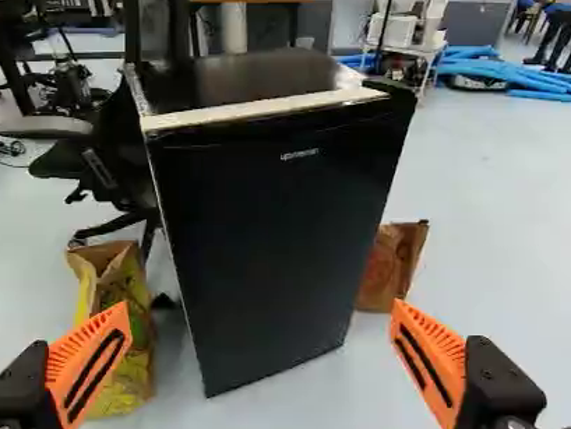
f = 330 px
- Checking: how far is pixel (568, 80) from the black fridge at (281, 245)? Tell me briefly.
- Close to 12.2 feet.
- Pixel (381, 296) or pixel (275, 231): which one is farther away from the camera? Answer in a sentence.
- That would be pixel (381, 296).
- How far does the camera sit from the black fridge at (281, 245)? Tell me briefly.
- 2.2 feet.
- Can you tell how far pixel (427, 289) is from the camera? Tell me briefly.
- About 4.2 feet.
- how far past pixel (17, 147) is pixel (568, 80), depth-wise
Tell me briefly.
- Just about 3.6 feet.
